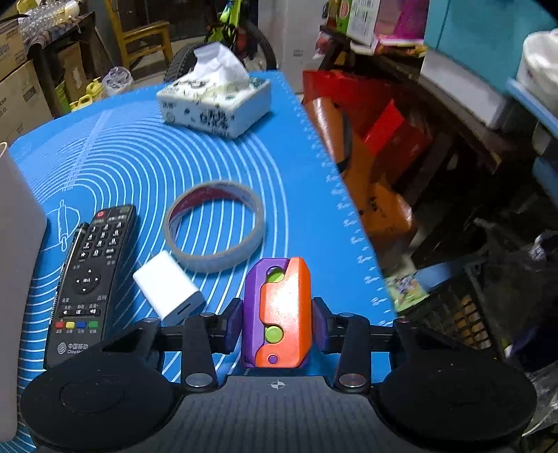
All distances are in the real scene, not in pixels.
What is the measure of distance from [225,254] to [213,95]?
20.1 cm

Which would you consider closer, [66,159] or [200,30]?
[66,159]

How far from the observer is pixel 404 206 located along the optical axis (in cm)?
60.8

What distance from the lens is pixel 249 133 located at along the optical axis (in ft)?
1.00

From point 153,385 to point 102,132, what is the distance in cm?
42.7

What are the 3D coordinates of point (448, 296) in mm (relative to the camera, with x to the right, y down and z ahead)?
(369, 112, 471)

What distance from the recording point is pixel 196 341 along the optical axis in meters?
0.08

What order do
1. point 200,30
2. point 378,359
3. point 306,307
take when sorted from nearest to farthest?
point 306,307 < point 378,359 < point 200,30

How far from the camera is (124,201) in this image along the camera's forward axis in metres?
0.24

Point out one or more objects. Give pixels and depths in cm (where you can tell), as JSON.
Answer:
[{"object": "white charger", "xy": [169, 291], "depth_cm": 16.9}, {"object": "tissue box", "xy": [215, 105], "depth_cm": 26.2}, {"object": "black remote", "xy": [92, 282], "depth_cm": 15.1}, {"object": "tape ring", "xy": [215, 225]}]

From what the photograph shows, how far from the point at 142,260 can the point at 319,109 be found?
1.620ft

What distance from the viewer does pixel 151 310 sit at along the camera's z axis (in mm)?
182

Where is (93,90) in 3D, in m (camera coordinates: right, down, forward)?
(-1.104, -0.918, 1.046)

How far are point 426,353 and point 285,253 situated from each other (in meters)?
0.16

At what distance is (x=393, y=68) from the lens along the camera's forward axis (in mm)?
527

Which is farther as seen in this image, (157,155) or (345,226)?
(157,155)

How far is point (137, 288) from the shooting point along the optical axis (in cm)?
19.1

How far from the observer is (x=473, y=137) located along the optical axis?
368 millimetres
